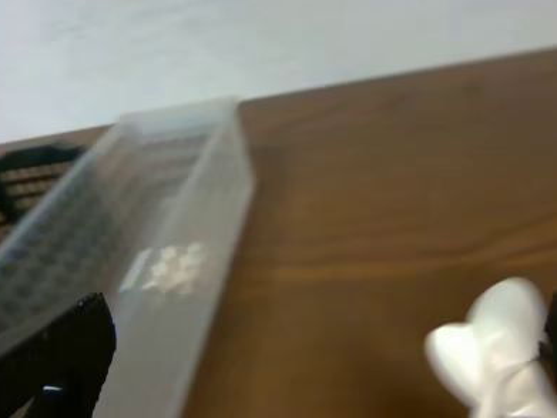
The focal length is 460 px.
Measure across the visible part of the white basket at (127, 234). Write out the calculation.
Actual size ≈ 15.8 cm
Edges: (21, 220), (190, 380)
Apparent size = √((190 - 21)² + (380 - 220)²) = 233 px
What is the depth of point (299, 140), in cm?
51.2
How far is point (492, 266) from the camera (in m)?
0.30
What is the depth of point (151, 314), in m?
0.25
